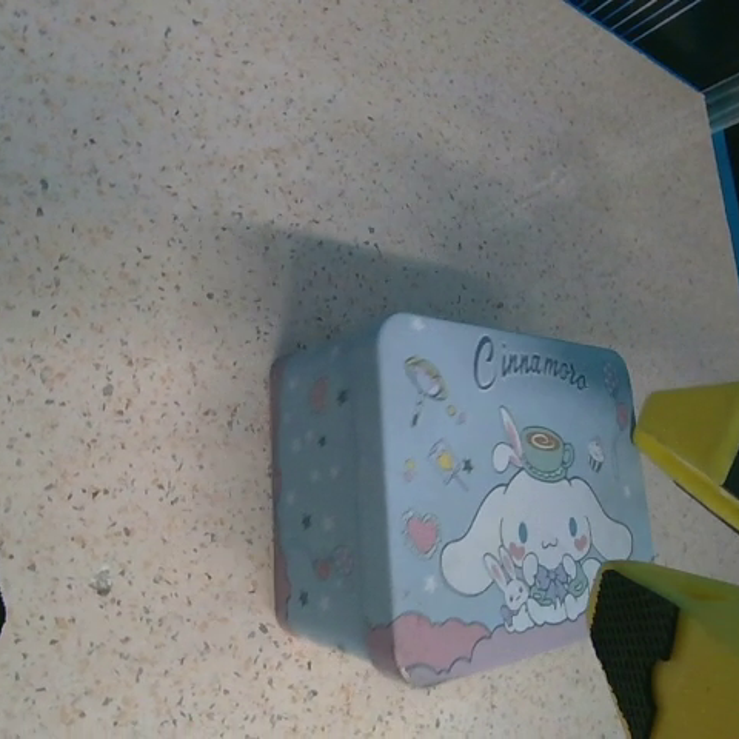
> Looking at the cartoon-printed tin, how wide is it (mm)?
127
> What's the z-distance of the cartoon-printed tin from the camera (mm)?
221
